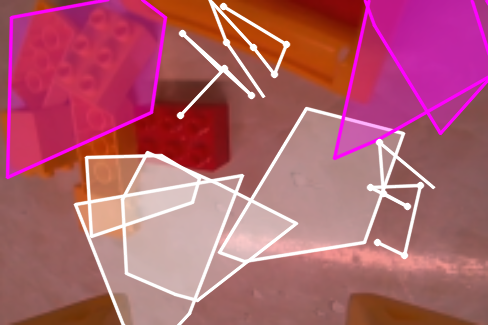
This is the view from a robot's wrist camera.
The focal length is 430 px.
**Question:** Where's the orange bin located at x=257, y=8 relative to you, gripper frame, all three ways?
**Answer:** Right: 0.8 cm; up: 5.2 cm; forward: 10.1 cm

